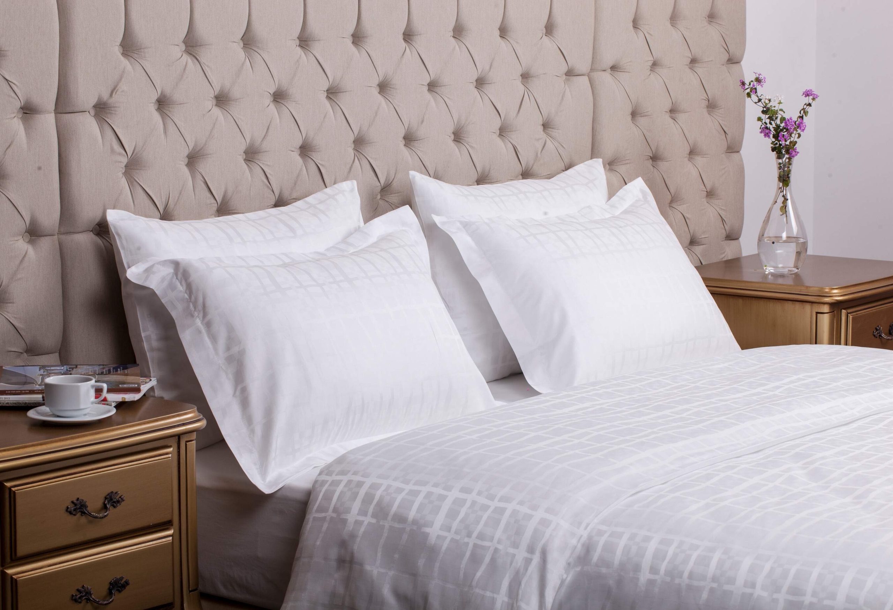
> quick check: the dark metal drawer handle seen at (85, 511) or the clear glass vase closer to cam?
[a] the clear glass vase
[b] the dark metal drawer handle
[b]
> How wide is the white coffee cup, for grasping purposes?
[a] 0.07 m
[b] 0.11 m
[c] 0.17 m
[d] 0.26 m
[a]
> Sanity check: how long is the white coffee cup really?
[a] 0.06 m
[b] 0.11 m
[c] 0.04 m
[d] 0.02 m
[b]
